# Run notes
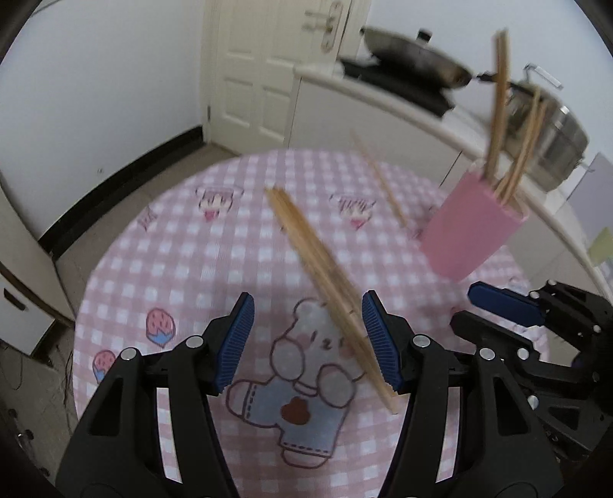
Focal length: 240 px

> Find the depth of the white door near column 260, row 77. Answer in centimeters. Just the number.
100.5
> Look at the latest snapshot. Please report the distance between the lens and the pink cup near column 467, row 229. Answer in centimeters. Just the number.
18.3
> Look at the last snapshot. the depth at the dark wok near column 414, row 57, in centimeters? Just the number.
37.7
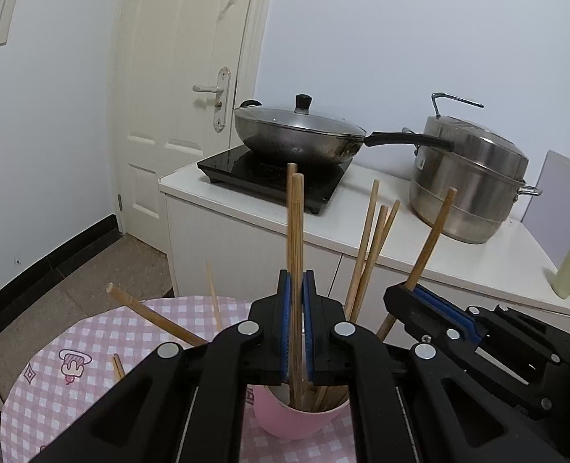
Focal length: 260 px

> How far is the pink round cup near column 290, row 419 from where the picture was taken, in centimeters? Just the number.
15.7
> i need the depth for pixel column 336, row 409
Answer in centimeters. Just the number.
15.0
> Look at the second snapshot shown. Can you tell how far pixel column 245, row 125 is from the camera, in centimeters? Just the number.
50.2
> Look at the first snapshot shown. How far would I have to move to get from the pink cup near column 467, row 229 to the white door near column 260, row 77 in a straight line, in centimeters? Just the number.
122.2
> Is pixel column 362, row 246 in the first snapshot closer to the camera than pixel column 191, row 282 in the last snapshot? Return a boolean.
true
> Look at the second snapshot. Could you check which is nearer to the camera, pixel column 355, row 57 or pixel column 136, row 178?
pixel column 355, row 57
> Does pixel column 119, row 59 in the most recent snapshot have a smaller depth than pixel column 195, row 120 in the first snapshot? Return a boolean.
true
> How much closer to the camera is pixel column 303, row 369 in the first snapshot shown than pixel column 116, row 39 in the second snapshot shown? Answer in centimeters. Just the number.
72.6
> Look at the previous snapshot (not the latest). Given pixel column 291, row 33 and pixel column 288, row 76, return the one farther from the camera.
pixel column 288, row 76
